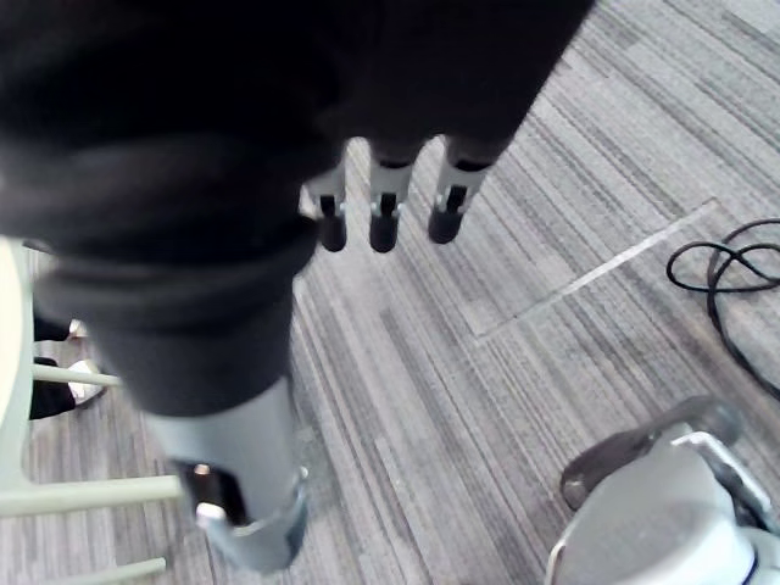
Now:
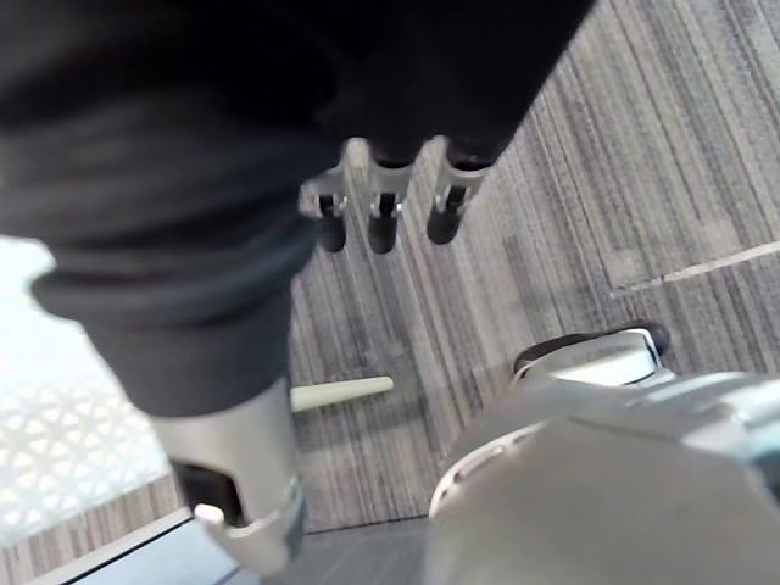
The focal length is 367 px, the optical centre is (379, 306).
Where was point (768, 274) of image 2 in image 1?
[608, 293]
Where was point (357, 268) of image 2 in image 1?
hidden
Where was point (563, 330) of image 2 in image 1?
[444, 385]
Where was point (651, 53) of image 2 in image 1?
hidden
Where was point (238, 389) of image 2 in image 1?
on the gripper
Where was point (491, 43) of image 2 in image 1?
on the gripper
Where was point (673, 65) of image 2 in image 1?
hidden
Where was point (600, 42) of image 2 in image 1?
hidden
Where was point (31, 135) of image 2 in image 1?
on the gripper
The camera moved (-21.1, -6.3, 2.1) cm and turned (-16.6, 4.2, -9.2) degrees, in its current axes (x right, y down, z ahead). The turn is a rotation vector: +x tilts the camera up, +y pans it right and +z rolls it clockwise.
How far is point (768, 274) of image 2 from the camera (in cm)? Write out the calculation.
Same point in image 1: (608, 293)
Lens distortion: too large to triangulate
Estimated depth: about 42.1 cm
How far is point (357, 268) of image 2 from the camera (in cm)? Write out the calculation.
Same point in image 1: hidden, so can't triangulate
Estimated depth: about 65.0 cm
